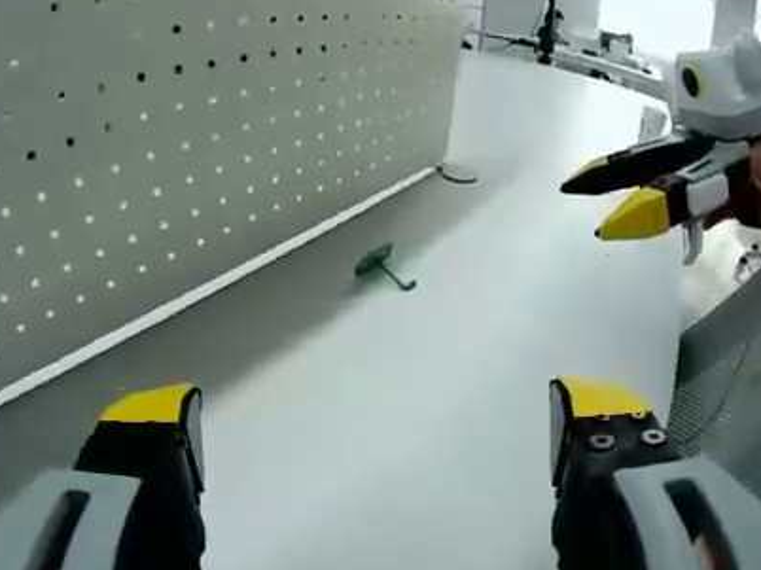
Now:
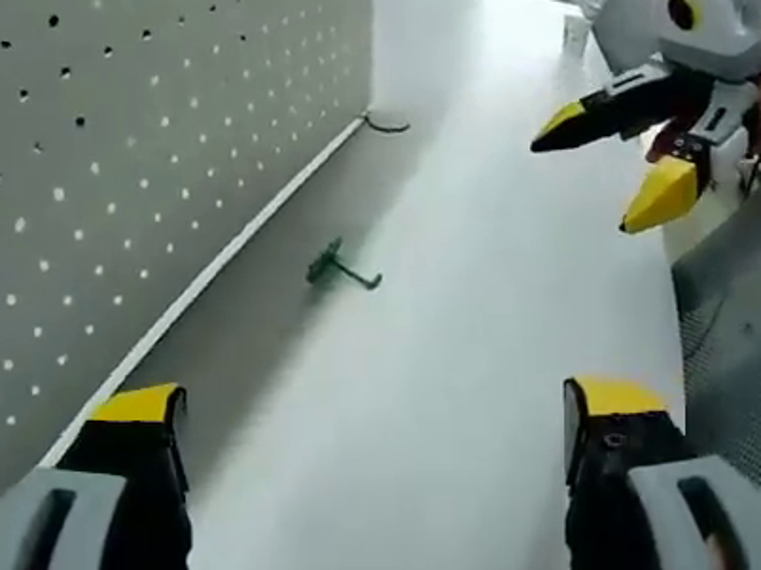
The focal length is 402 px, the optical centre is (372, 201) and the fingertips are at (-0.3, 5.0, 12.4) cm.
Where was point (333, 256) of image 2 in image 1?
[381, 259]
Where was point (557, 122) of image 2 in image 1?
[584, 170]
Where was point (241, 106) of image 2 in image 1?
[312, 134]
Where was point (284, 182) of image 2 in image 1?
[344, 207]
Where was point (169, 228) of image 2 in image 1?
[231, 213]
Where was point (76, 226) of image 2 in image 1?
[154, 185]
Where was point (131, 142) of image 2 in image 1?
[215, 137]
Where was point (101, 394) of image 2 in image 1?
[144, 322]
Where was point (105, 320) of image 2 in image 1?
[158, 266]
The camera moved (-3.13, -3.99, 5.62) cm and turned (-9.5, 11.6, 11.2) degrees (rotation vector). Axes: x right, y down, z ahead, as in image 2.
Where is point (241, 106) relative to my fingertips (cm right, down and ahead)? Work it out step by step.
In image 1: (312, 134)
Lens distortion: too large to triangulate
Depth by eye: about 26.7 cm
Right of the camera: about -9.3 cm
Down from the camera: about -6.7 cm
From the fingertips = (right, down, depth) - fingertips = (-9.3, -6.7, 26.7) - (-0.3, 5.0, 12.4) = (-9.0, -11.7, 14.3) cm
If I closed now, would that point be between the fingertips? no
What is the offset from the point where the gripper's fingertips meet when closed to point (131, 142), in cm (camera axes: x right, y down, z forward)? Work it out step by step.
In image 1: (215, 137)
Lens distortion: too large to triangulate
Depth by eye: about 18.6 cm
Right of the camera: about -12.9 cm
Down from the camera: about -3.2 cm
From the fingertips = (right, down, depth) - fingertips = (-12.9, -3.2, 18.6) - (-0.3, 5.0, 12.4) = (-12.6, -8.2, 6.2) cm
If I closed now, would that point be between the fingertips? no
